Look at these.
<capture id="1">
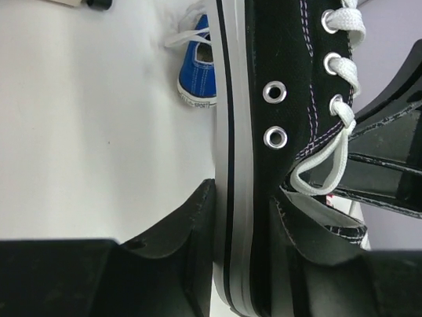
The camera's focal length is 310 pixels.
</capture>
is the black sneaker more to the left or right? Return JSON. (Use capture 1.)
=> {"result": "right"}
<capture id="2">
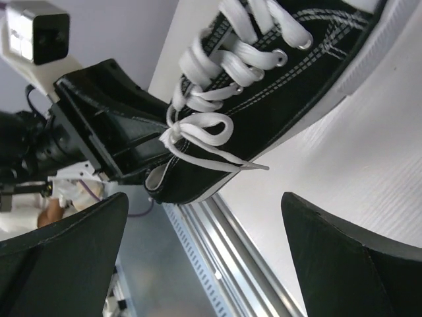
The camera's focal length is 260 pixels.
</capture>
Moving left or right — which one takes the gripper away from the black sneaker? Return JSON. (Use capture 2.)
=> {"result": "left"}
